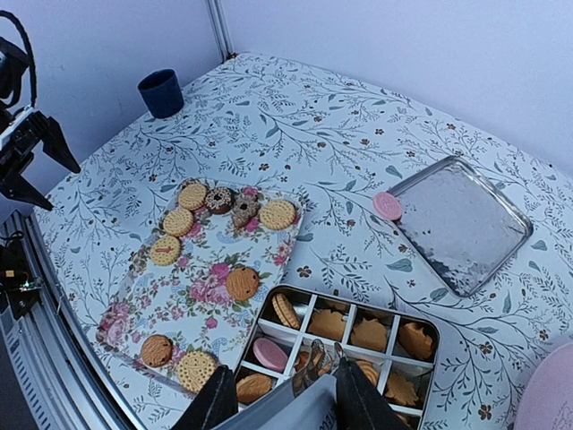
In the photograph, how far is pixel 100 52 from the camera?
21.74 inches

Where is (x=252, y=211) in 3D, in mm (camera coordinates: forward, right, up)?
(422, -49, 2)

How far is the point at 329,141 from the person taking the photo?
50.9cm

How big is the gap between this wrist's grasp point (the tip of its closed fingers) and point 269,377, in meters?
0.20

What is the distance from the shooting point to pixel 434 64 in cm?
48.6

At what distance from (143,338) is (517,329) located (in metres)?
0.47

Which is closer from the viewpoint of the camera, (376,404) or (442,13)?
(376,404)

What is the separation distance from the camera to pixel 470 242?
36.0 cm

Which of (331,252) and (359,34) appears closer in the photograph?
(331,252)

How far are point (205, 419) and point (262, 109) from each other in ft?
1.95

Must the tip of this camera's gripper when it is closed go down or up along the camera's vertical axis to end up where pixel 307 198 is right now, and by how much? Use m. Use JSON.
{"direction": "up", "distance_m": 0.074}

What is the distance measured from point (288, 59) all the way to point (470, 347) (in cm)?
73.8

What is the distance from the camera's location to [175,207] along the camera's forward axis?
1.501 ft

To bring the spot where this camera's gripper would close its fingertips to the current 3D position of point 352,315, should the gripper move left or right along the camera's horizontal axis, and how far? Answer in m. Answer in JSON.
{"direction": "right", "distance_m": 0.062}

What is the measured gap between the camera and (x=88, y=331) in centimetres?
34.8

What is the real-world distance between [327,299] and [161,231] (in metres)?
0.27

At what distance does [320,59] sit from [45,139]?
59.8 cm

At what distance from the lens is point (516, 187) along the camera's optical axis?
401 mm

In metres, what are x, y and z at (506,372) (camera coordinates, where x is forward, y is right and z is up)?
(0.254, 0.251, -0.182)

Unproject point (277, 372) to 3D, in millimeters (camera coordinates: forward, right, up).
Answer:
(265, -10, -152)

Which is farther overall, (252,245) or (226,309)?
(252,245)

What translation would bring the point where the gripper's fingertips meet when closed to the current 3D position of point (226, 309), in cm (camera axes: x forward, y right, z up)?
(25.6, -7.4, -6.3)

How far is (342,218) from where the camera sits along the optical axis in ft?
1.35

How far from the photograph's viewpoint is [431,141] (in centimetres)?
48.4

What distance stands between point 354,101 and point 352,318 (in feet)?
1.46

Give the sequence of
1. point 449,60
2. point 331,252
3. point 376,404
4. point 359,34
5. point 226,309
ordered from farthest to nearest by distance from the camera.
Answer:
point 359,34, point 449,60, point 331,252, point 226,309, point 376,404

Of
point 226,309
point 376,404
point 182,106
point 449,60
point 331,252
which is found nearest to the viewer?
point 376,404
